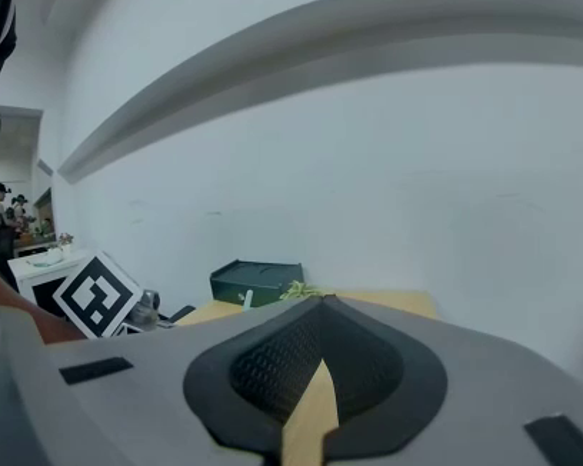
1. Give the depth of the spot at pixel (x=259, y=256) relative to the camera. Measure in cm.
73.8 cm
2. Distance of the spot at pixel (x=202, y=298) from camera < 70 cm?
no
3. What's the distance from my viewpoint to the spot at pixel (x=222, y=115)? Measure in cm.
68.0 cm
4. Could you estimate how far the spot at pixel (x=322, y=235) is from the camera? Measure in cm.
61.7 cm
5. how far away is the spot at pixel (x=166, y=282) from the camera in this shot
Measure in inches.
42.0 in
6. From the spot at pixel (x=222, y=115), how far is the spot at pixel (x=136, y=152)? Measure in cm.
64.1 cm
